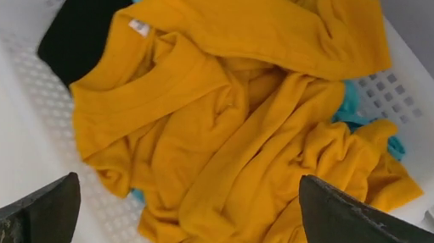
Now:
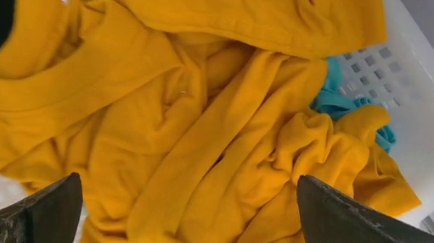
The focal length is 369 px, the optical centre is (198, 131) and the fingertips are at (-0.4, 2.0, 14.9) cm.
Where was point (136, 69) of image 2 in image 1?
[195, 85]
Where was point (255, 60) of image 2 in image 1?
[287, 81]
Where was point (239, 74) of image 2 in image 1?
[274, 92]
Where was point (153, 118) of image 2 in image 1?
[206, 124]
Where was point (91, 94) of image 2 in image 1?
[159, 103]
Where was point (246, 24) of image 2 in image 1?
[280, 52]
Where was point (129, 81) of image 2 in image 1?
[189, 94]
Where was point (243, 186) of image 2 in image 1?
[276, 180]
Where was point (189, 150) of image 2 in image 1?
[233, 148]
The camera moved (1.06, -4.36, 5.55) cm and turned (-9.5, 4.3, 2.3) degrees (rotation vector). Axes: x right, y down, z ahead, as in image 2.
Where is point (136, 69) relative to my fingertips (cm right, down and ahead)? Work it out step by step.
Same point in image 1: (195, 85)
Lens distortion: small
Without the rotation = (195, 85) rotated by (9.5, -4.3, -2.3) degrees = (163, 21)
Disparity in y = 21 - 69 = -48 px
Pixels from centre = 21 - 131 = -110 px
Depth = (focal length * move down - pixels from centre * move ahead) / disparity = (369 * (-4.36) - (-110) * 5.55) / (-48) = (-1608.84 - (-610.5)) / (-48) = -998.34 / (-48) = 20.8 cm
Right of the camera = (x - centre x) * depth / focal length = (136 - 198) * 20.8 / 369 = -3.5 cm
Down from the camera = (y - centre y) * depth / focal length = (69 - 131) * 20.8 / 369 = -3.5 cm
Offset = (right, down, depth) - fingertips = (-3.5, -3.5, 20.8) - (-0.4, 2.0, 14.9) = (-3.1, -5.5, 5.9) cm
Between the fingers? no
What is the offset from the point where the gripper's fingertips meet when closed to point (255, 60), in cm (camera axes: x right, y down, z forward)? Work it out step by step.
Same point in image 1: (287, 81)
Lens distortion: small
Without the rotation = (287, 81) rotated by (9.5, -4.3, -2.3) degrees = (258, 15)
Disparity in y = 15 - 60 = -45 px
Pixels from centre = 15 - 131 = -116 px
Depth = (focal length * move down - pixels from centre * move ahead) / disparity = (369 * (-4.36) - (-116) * 5.55) / (-45) = (-1608.84 - (-643.8)) / (-45) = -965.04 / (-45) = 21.4 cm
Right of the camera = (x - centre x) * depth / focal length = (255 - 198) * 21.4 / 369 = 3.3 cm
Down from the camera = (y - centre y) * depth / focal length = (60 - 131) * 21.4 / 369 = -4.1 cm
Offset = (right, down, depth) - fingertips = (3.3, -4.1, 21.4) - (-0.4, 2.0, 14.9) = (3.7, -6.1, 6.5) cm
Between the fingers? no
